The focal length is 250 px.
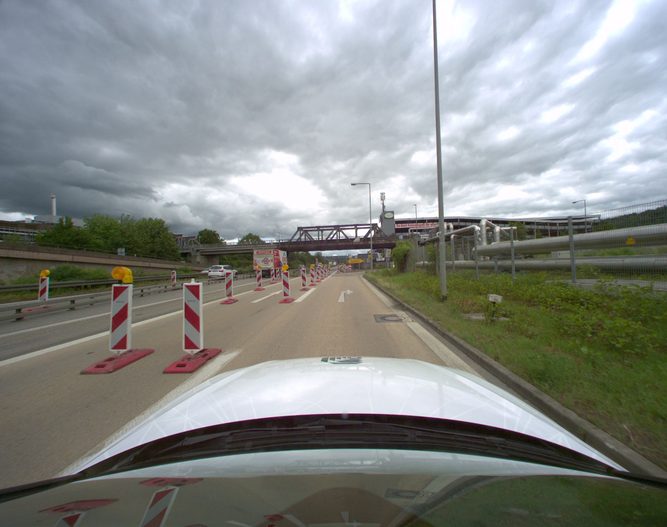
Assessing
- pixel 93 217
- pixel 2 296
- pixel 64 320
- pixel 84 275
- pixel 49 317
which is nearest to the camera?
pixel 64 320

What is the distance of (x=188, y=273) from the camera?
88.5ft

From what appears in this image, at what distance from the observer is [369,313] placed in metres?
7.72

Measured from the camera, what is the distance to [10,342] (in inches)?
214

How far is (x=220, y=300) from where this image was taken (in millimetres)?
11129

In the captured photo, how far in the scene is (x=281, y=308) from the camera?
8846mm

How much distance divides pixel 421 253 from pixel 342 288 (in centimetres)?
945

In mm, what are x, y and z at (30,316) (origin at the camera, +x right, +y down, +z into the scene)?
(-10073, 1764, 8173)

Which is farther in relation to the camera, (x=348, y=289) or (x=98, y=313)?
(x=348, y=289)

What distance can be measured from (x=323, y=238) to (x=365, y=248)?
12722mm

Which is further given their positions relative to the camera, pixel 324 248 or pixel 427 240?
pixel 324 248

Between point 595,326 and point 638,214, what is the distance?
15.0ft

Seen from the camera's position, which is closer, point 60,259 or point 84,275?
point 84,275

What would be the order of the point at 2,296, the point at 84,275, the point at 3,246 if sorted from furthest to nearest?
1. the point at 3,246
2. the point at 84,275
3. the point at 2,296

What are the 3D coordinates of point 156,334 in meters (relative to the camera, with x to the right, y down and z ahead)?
(-4.17, 1.64, 5.72)

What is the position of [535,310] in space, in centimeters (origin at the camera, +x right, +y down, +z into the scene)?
(507, 124, 643)

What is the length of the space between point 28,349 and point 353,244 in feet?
195

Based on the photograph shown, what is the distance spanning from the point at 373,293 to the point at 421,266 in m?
10.7

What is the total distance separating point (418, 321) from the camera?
6442 mm

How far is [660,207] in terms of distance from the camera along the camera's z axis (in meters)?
6.31

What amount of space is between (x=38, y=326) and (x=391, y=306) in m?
10.4

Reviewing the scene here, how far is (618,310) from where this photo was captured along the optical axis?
5.19 meters

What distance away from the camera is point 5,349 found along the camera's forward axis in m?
4.92
